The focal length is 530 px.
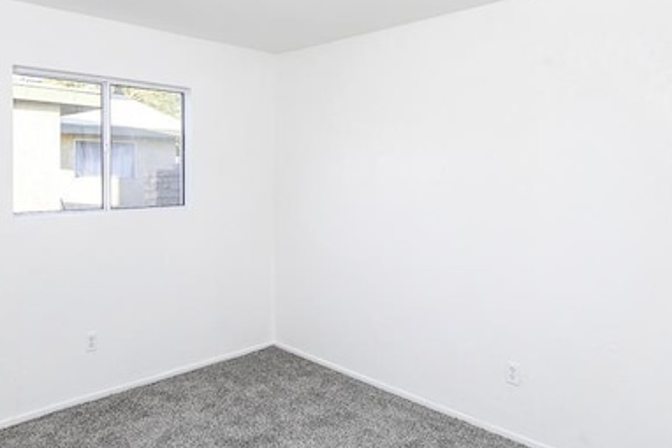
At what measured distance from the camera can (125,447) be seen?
2.94 metres

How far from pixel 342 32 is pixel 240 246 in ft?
6.14

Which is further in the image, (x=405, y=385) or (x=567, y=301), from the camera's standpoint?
(x=405, y=385)

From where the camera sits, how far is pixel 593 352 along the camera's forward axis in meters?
2.94

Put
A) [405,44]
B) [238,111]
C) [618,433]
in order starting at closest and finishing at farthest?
[618,433]
[405,44]
[238,111]

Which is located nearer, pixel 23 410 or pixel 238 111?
pixel 23 410

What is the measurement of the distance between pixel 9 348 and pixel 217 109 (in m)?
2.18

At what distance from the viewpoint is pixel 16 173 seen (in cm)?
306

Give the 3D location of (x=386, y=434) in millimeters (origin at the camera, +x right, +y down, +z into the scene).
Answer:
(273, 1213, 3245)

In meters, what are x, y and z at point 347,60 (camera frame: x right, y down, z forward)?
(0.08, -1.23, 3.92)

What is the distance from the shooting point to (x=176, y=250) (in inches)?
153

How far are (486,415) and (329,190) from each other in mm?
1846

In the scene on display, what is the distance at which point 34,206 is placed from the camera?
3156 millimetres

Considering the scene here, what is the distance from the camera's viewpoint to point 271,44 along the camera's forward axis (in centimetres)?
408

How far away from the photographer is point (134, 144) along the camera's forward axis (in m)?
3.69

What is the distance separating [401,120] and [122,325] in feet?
7.81

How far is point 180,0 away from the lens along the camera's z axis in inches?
115

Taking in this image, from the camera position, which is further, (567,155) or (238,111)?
(238,111)

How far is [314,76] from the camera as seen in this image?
4.16 m

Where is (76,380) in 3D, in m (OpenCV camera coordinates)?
(-1.69, 1.01, 3.39)

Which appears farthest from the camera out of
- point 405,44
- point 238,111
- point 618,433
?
point 238,111

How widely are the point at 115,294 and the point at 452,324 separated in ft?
7.33

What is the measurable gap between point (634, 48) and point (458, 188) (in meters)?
1.18
